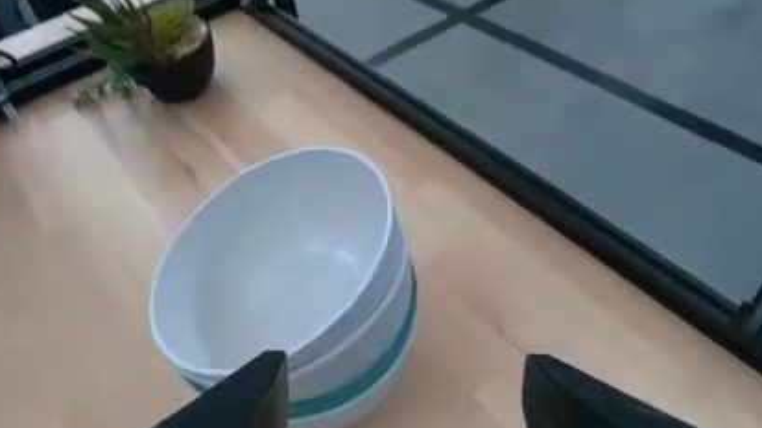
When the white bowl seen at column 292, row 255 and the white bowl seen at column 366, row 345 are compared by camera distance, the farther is the white bowl seen at column 292, row 255.
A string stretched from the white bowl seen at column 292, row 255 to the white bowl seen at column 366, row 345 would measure 105 millimetres.
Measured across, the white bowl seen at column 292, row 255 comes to 151 millimetres.
